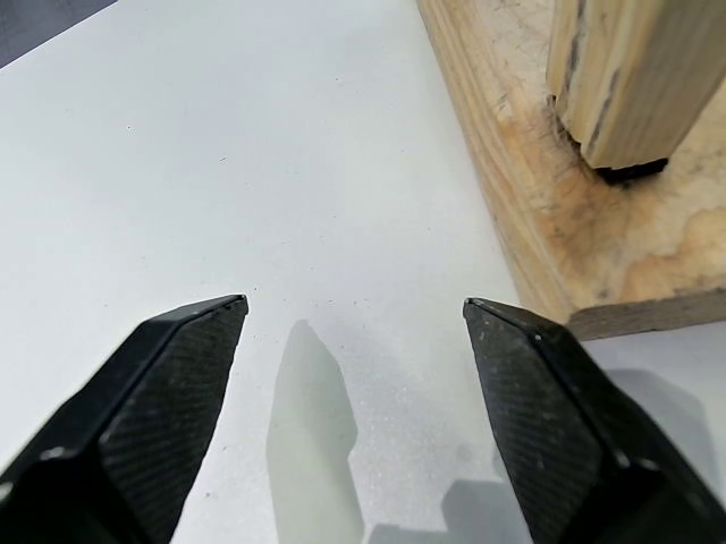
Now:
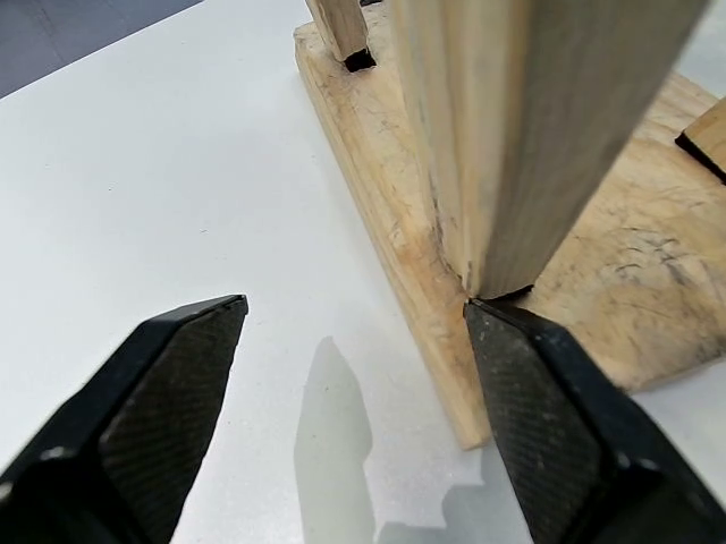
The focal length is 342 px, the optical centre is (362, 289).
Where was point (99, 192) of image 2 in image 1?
[118, 131]
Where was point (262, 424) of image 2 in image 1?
[291, 341]
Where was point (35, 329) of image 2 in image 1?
[60, 261]
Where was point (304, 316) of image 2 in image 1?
[331, 237]
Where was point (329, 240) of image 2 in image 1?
[355, 162]
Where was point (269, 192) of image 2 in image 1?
[290, 119]
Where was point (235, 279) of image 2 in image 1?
[257, 205]
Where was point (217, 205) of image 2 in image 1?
[236, 135]
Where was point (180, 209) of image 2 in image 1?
[199, 141]
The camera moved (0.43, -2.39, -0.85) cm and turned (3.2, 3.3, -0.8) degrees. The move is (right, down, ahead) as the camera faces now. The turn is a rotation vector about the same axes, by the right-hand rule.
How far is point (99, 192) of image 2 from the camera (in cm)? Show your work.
In image 1: (118, 131)
Lens distortion: small
Without the rotation = (118, 131) rotated by (-3.2, -3.3, 0.8) degrees = (96, 144)
Shift in y = 144 - 192 = -48 px
Pixels from centre = 144 - 289 = -145 px
Depth = (focal length * move down - pixels from centre * move ahead) / shift = (342 * (-2.39) - (-145) * (-0.85)) / (-48) = (-817.38 - 123.25) / (-48) = -940.63 / (-48) = 19.6 cm
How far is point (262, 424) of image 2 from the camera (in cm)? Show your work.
In image 1: (291, 341)
Lens distortion: small
Without the rotation = (291, 341) rotated by (-3.2, -3.3, 0.8) degrees = (268, 360)
Shift in y = 360 - 424 = -64 px
Pixels from centre = 360 - 289 = 71 px
Depth = (focal length * move down - pixels from centre * move ahead) / shift = (342 * (-2.39) - 71 * (-0.85)) / (-64) = (-817.38 - (-60.35)) / (-64) = -757.03 / (-64) = 11.8 cm
